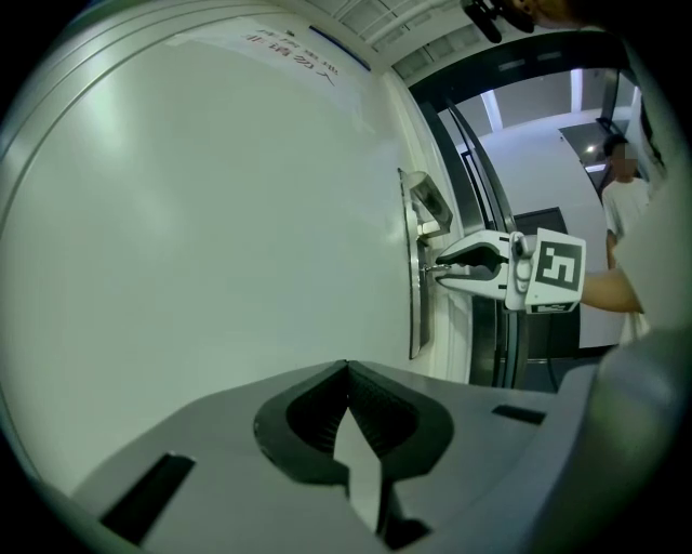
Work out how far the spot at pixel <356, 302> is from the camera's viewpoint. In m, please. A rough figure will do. 0.16m
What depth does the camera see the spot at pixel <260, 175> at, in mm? 108mm
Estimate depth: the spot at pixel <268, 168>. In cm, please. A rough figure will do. 11cm
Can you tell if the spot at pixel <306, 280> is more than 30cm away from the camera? nope
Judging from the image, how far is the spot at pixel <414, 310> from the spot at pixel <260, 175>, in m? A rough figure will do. 0.25m
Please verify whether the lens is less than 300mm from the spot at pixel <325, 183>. yep
